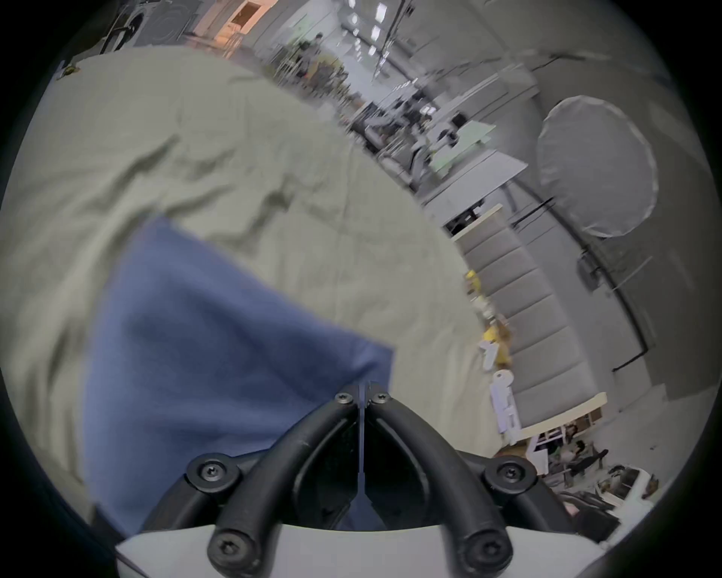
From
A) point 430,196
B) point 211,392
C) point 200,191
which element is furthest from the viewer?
point 430,196

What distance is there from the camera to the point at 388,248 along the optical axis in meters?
0.424

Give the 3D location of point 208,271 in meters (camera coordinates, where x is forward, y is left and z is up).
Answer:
(0.134, 0.115, 0.014)

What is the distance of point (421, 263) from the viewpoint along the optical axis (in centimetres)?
53.6

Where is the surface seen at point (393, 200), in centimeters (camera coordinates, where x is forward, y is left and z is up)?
(67.2, -10.7, 29.9)

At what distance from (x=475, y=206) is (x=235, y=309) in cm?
310.8

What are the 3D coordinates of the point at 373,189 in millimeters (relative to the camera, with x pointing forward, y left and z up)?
(570, -34, 288)

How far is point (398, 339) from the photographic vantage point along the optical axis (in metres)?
0.299

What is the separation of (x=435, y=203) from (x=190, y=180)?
145.71 inches

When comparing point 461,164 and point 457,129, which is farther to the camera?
point 461,164

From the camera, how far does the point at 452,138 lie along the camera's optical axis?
211.6cm

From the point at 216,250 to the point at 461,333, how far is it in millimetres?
555

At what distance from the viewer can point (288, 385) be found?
0.144 meters

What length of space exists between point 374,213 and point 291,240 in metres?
0.291

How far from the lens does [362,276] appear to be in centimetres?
30.9

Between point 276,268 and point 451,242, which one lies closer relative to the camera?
point 276,268

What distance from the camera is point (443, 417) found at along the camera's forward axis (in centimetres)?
28.1

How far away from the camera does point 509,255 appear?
927 millimetres

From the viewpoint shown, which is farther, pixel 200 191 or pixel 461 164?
pixel 461 164

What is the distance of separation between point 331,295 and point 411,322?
16.6 cm

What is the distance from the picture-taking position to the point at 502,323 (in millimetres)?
743

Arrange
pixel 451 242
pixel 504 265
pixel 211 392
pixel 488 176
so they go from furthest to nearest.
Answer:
pixel 488 176, pixel 451 242, pixel 504 265, pixel 211 392

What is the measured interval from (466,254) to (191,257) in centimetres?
128.9
